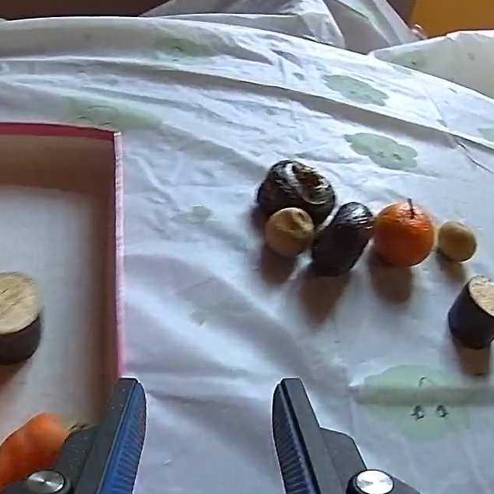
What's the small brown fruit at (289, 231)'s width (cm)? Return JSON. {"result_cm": 3.0}
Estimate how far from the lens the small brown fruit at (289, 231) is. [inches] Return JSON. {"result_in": 9.8}
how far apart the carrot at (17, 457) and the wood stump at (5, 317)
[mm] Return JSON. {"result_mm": 55}
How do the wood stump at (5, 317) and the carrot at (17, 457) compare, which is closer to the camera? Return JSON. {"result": "carrot"}
